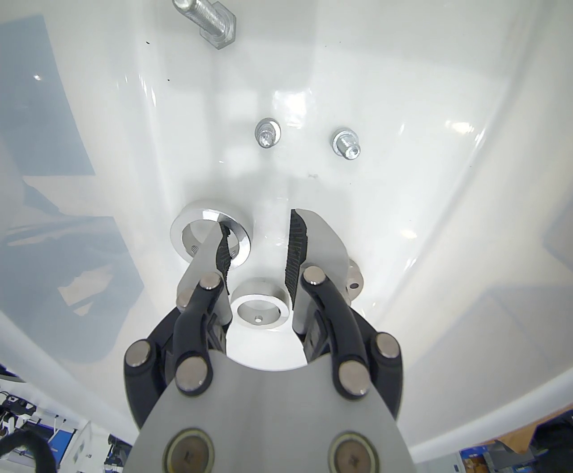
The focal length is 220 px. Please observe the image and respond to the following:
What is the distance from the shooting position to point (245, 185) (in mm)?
128

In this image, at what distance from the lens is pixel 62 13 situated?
8.2 centimetres

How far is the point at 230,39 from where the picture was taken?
0.278ft

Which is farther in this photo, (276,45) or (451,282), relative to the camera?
(451,282)

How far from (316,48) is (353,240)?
0.111m

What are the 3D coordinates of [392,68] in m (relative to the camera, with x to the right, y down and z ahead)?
(0.052, -0.070, 0.089)

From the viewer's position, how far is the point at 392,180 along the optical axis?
0.120 meters

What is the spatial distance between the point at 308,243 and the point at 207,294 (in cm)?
4.9

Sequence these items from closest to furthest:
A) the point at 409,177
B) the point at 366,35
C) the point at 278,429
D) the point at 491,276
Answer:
the point at 278,429, the point at 366,35, the point at 409,177, the point at 491,276

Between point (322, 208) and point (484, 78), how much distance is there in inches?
3.94

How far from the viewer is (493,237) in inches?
5.43

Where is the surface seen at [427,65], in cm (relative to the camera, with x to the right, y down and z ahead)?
(6.8, -7.1, 8.7)

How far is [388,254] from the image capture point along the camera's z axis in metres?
0.153

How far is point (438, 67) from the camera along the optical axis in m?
0.087

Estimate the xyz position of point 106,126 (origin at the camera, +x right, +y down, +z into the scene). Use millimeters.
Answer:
(-89, -54, 111)

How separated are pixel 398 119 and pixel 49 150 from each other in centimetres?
19.4

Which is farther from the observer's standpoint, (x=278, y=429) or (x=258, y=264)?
(x=258, y=264)

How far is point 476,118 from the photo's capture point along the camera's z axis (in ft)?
0.319

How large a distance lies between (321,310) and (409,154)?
0.095m

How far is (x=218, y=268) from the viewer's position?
10.0 cm

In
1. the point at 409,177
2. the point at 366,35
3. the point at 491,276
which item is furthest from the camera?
the point at 491,276

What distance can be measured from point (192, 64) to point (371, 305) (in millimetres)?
212

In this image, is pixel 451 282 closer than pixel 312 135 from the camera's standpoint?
No
